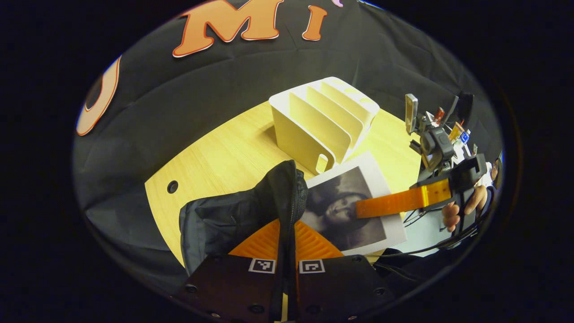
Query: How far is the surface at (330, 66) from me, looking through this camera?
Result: around 598 mm
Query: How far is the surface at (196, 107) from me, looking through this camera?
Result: around 397 mm
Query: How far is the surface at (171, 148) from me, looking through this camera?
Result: around 428 mm
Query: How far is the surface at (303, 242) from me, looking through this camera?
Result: around 94 mm
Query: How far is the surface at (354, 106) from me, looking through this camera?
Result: around 416 mm
